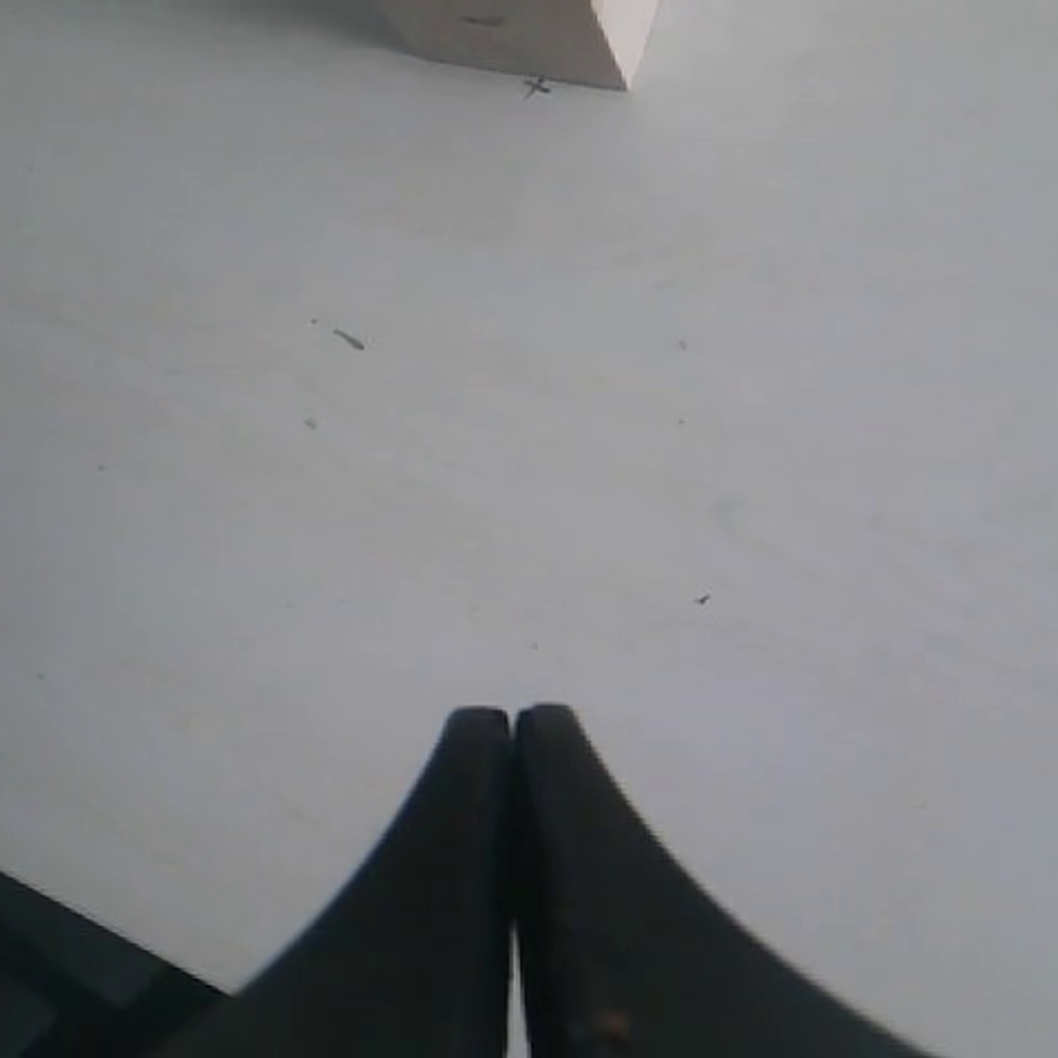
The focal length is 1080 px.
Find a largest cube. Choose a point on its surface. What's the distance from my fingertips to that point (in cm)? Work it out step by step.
Where the fingertips would meet: pixel (512, 791), depth ≈ 12.0 cm
Largest cube: pixel (525, 36), depth ≈ 34.3 cm
Forward = object depth - fingertip depth = 34.3 - 12.0 = 22.3 cm
Right of the fingertips ≈ 0.7 cm
Down from the fingertips ≈ -17.5 cm
Straight-line distance = √(forward² + right² + down²) = √(22.3² + 0.7² + (-17.5)²) = 28.4 cm
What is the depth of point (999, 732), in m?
0.29
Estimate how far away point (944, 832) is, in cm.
29.3
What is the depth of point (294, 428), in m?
0.38
